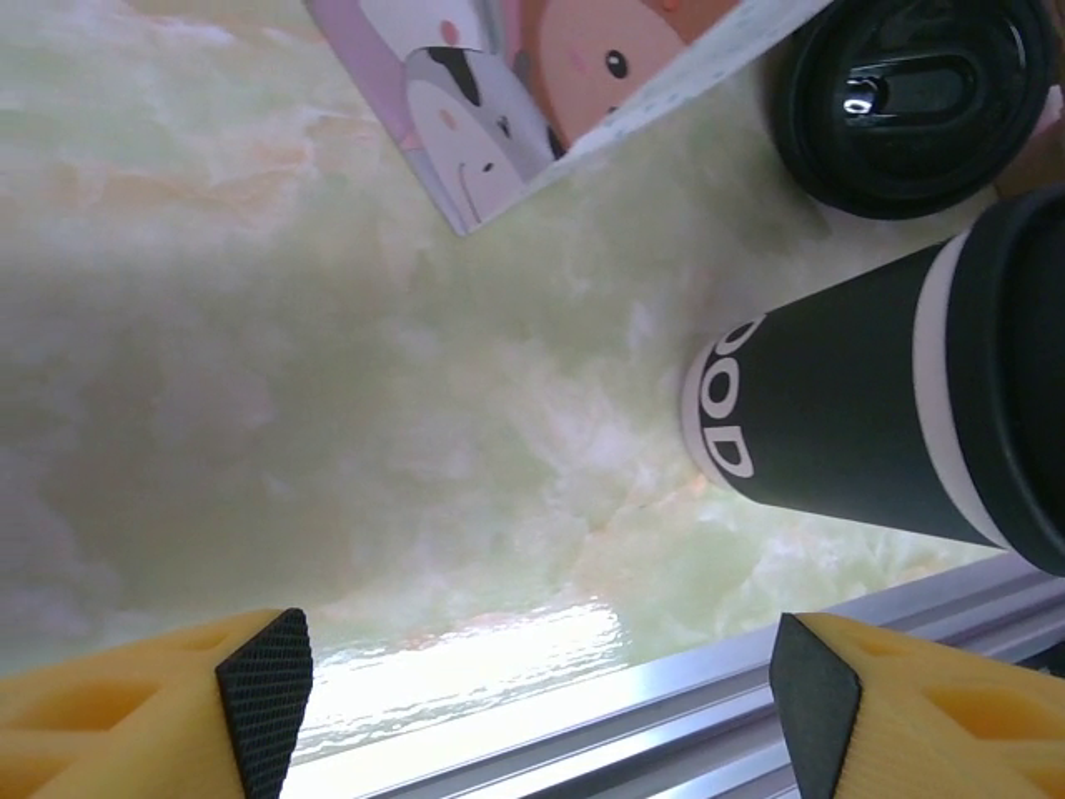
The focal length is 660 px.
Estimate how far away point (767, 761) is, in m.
0.23
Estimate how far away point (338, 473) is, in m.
0.18
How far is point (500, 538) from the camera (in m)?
0.20
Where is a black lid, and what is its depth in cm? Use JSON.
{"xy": [1007, 292], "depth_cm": 12.7}
